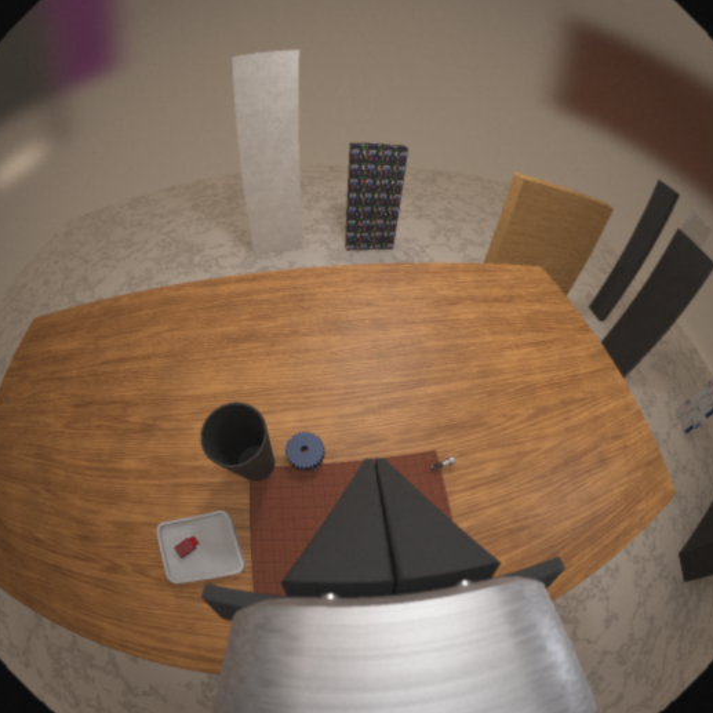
The estimated depth of the gear at (304, 444) from the camera is 0.400 metres.
The estimated depth of the cup at (239, 442) from the camera is 0.384 metres.
The estimated depth of the point at (400, 396) from the camera is 0.485 metres.
The estimated depth of the point at (310, 381) from the camera is 0.493 metres.
The estimated depth of the bolt at (443, 464) from the camera is 0.402 metres.
The estimated depth of the tray at (208, 552) from the camera is 0.304 metres.
The direct distance between the bolt at (443, 464) and the tray at (208, 552) works out to 0.360 metres.
The point at (141, 402) lies at roughly 0.436 metres from the camera.
